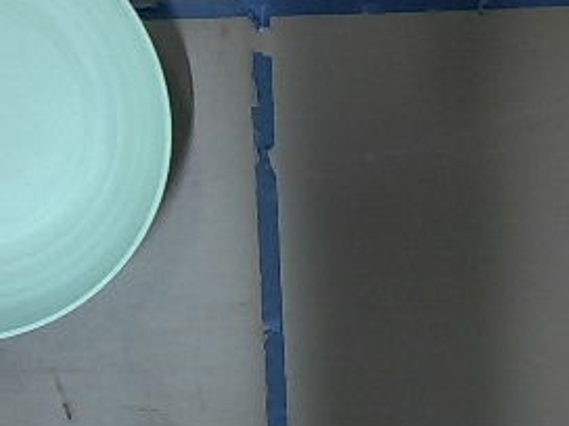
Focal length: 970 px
Estimate the camera's range to point (285, 356).
49 centimeters
Could you estimate how far point (350, 122) is from the camera?
47 centimeters
Could you estimate how far point (346, 224) is from the camera?
48 centimeters
